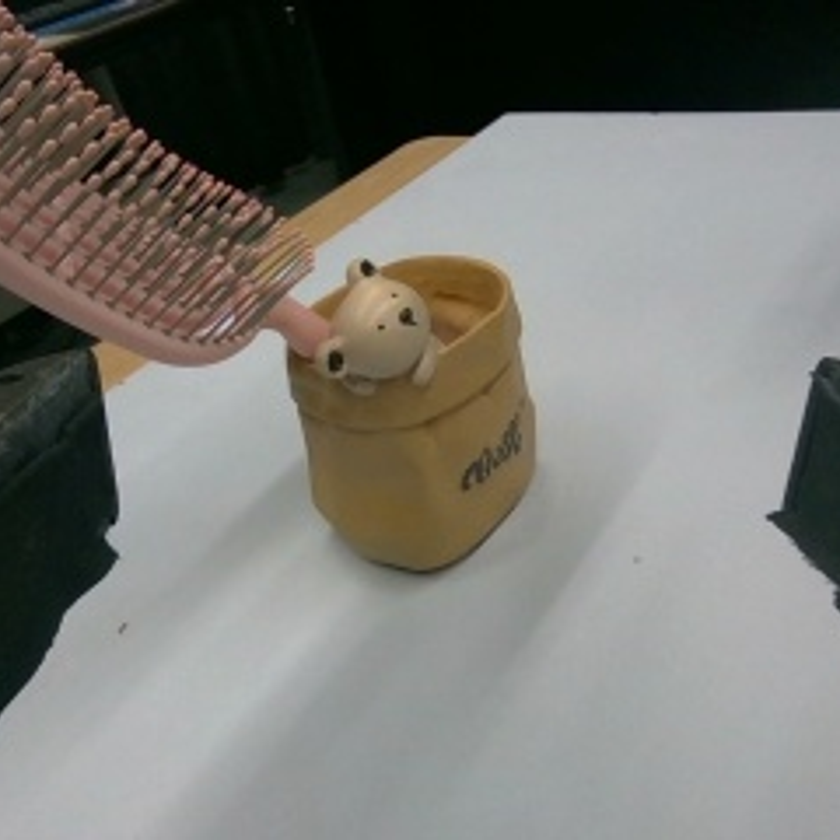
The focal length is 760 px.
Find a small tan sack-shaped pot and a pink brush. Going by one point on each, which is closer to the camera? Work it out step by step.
Small tan sack-shaped pot: at (418, 446), depth ≈ 22.5 cm
Pink brush: at (78, 215), depth ≈ 15.5 cm
Depths: 15.5 < 22.5
Closer: pink brush
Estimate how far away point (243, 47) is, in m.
2.308
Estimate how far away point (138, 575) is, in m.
0.286
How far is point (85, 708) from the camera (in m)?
0.242
